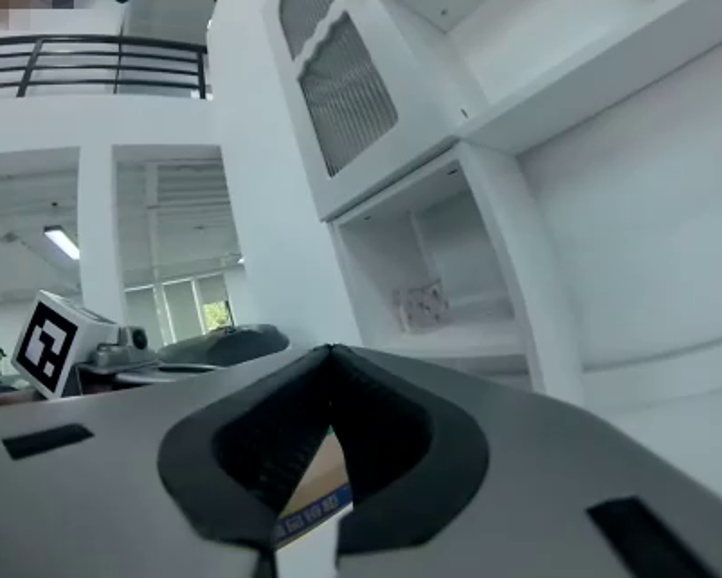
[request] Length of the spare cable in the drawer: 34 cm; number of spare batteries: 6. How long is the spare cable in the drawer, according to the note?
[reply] The spare cable is 34 cm long.
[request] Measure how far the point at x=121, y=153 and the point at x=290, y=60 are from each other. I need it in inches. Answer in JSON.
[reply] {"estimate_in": 73.8}
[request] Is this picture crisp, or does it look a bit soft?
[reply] It looks a bit soft, with fine details somewhat blurred.
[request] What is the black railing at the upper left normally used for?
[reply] Keeping people from falling
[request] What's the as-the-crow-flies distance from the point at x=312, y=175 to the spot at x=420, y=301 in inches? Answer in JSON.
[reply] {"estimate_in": 13.8}
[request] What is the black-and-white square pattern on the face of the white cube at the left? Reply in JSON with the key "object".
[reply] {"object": "fiducial marker"}
